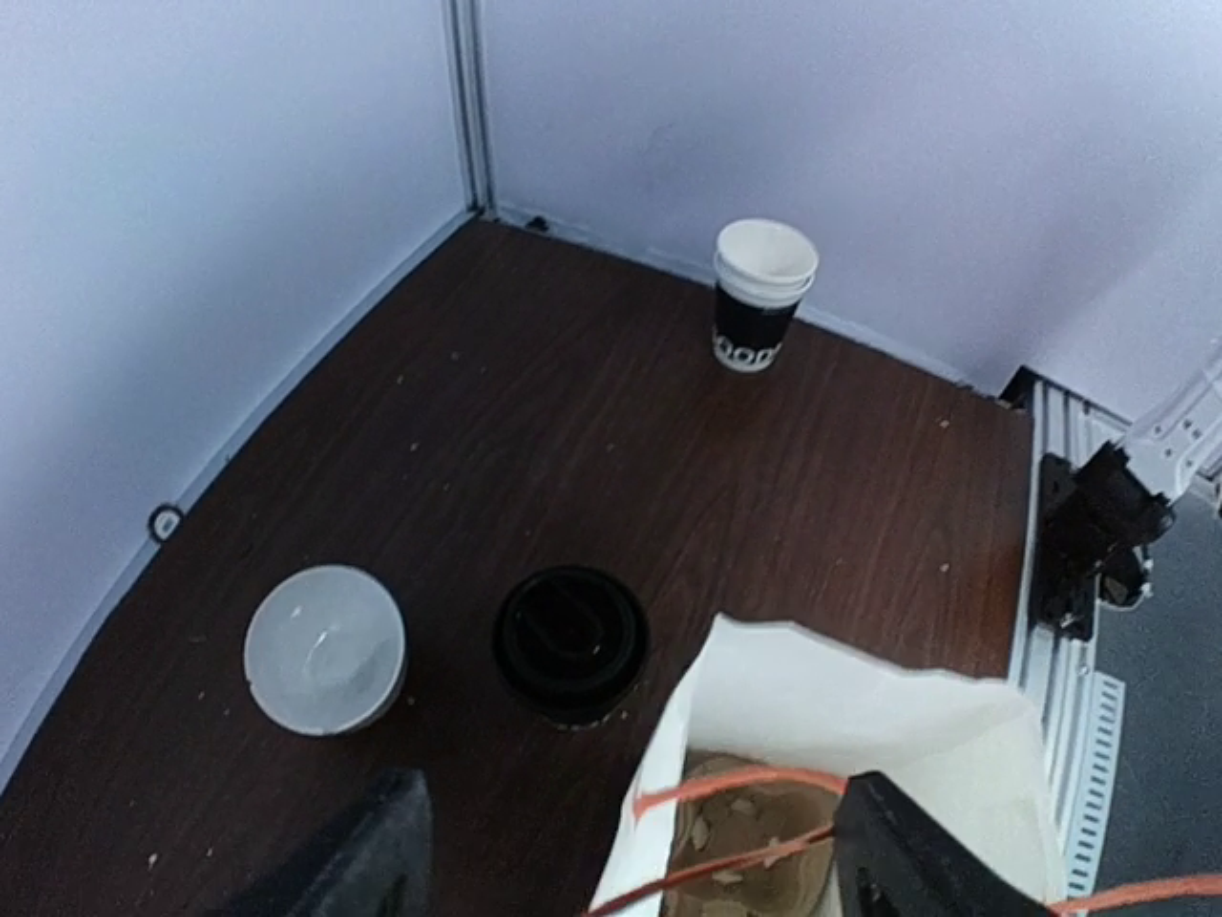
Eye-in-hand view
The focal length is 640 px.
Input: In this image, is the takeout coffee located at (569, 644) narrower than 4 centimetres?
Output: No
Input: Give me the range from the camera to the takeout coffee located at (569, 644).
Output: Approximately 0.331 metres.
